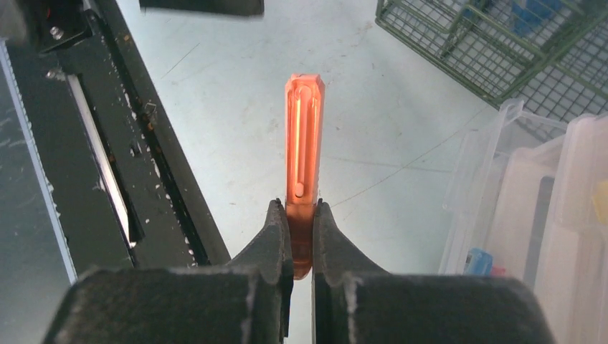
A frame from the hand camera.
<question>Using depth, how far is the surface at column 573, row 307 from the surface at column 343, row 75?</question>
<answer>Roughly 11.5 inches.</answer>
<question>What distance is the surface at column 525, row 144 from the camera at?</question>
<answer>9.6 inches from the camera.</answer>
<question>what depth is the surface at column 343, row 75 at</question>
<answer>Roughly 14.3 inches from the viewpoint.</answer>
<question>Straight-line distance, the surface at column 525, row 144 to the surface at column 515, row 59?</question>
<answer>roughly 6.6 inches</answer>
